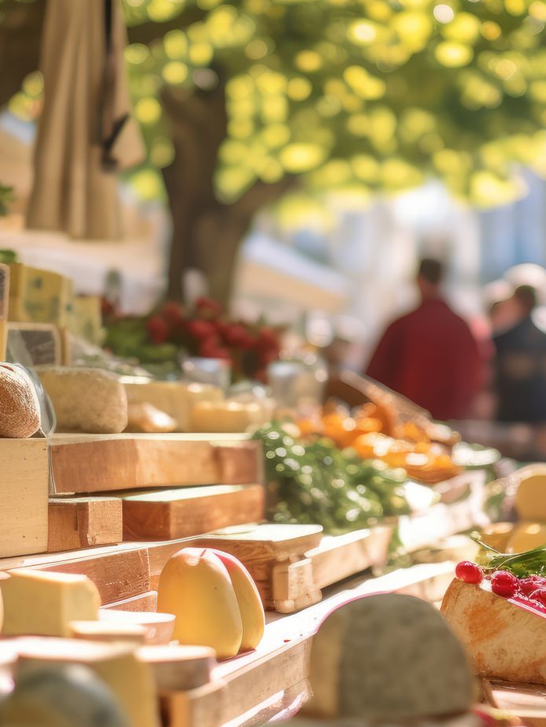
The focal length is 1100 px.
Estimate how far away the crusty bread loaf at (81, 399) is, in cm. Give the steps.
Endpoints: (46, 393), (126, 393)
True span: about 23.4 cm
Apparent span = 126 - 46 = 80 px
Distance = focal length * true span / apparent span = 1100 * 23.4 / 80 = 321.8 cm
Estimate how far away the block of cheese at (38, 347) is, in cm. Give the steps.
Endpoints: (6, 344), (62, 344)
True span: about 19.8 cm
Apparent span = 62 - 6 = 56 px
Distance = focal length * true span / apparent span = 1100 * 19.8 / 56 = 388.9 cm
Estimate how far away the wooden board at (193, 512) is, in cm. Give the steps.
Endpoints: (122, 518), (263, 505)
True span: about 39.5 cm
Apparent span = sqrt((263 - 122)^2 + (518 - 505)^2) = 142 px
Distance = focal length * true span / apparent span = 1100 * 39.5 / 142 = 306.0 cm
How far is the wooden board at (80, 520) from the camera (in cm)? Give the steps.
Endpoints: (47, 524), (122, 524)
True span: about 17.7 cm
Apparent span = 122 - 47 = 75 px
Distance = focal length * true span / apparent span = 1100 * 17.7 / 75 = 259.6 cm
